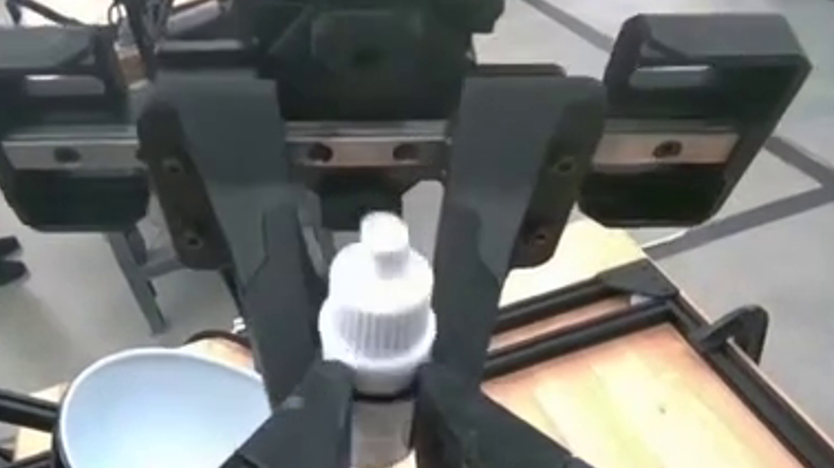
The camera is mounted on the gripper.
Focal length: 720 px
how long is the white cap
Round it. 1 in or so.
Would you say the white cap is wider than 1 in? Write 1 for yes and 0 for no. 0
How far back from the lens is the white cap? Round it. Depth: 4 in.
